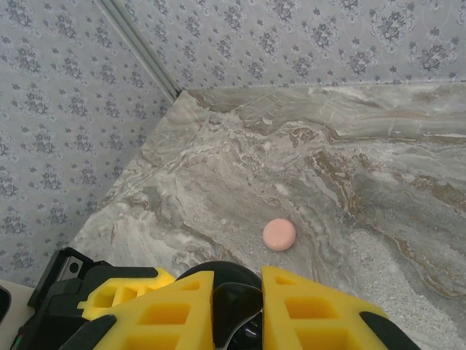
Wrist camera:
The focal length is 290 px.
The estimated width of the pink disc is 5.0 cm.
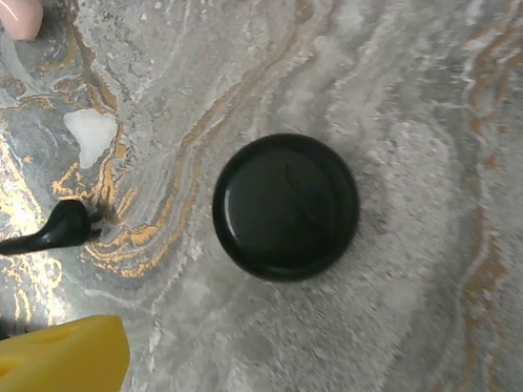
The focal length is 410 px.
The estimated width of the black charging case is 4.8 cm.
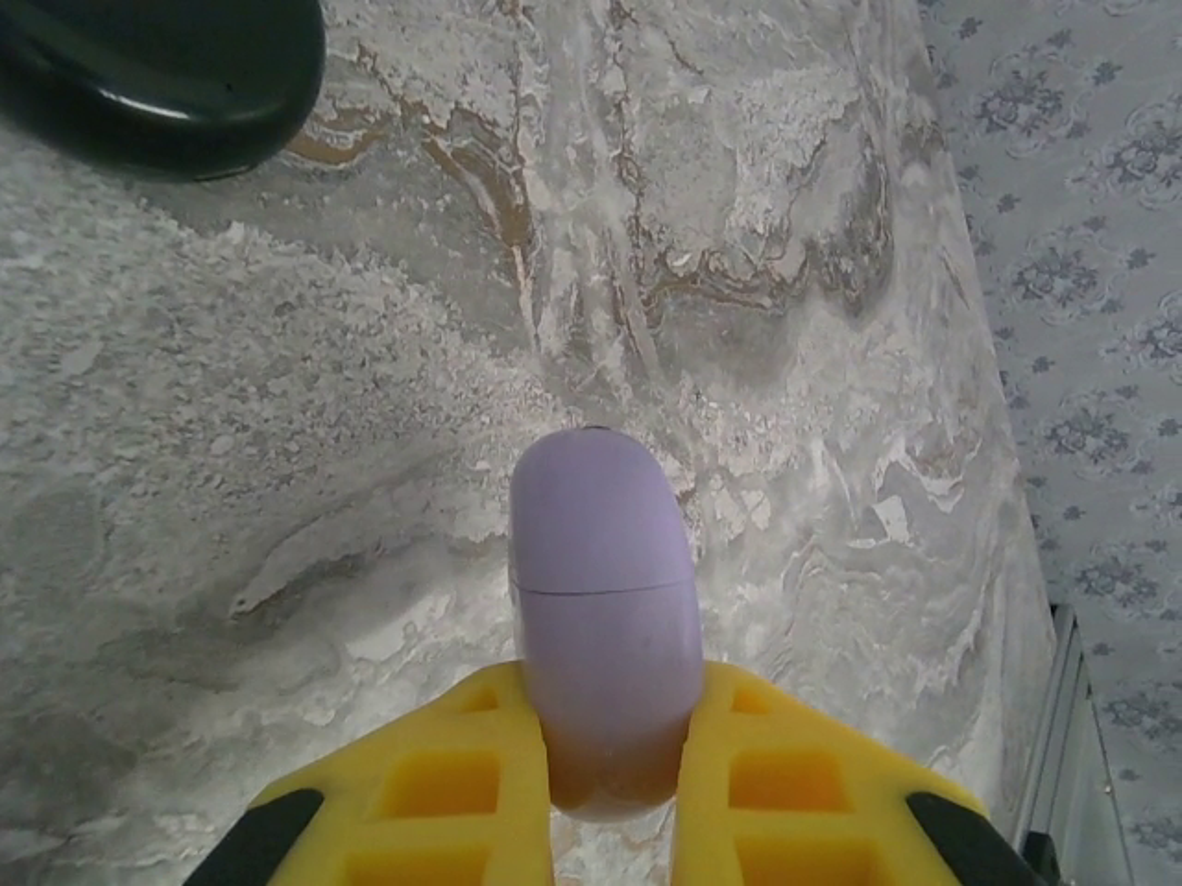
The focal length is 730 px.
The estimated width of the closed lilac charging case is 1.9 cm.
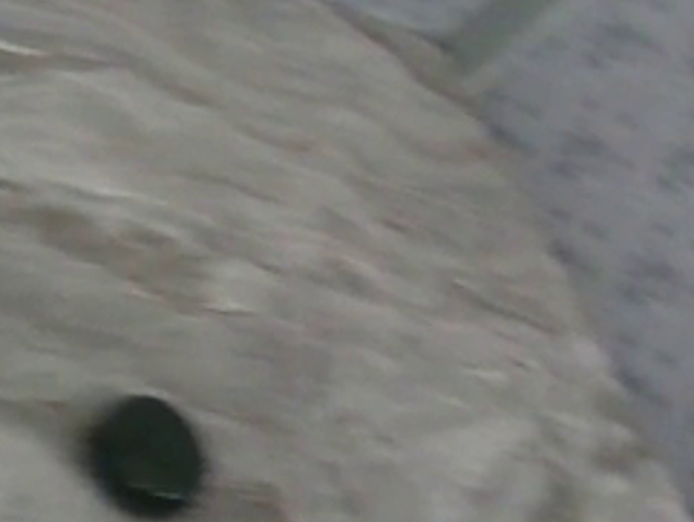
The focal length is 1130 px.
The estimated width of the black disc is 4.9 cm.
